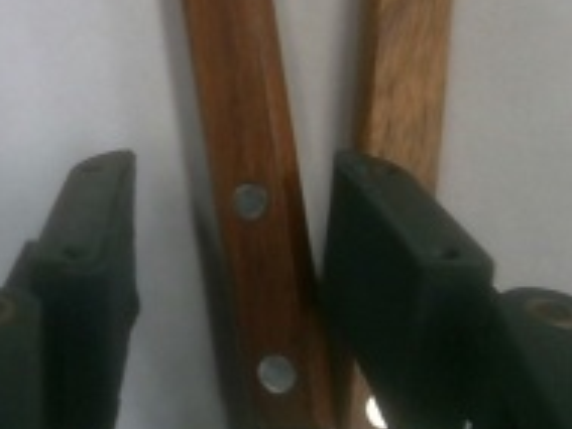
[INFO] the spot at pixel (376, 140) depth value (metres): 0.116
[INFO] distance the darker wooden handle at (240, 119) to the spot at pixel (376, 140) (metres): 0.024
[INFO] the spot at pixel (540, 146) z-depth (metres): 0.138
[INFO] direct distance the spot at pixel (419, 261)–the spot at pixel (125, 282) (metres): 0.035
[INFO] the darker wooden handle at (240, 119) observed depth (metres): 0.108
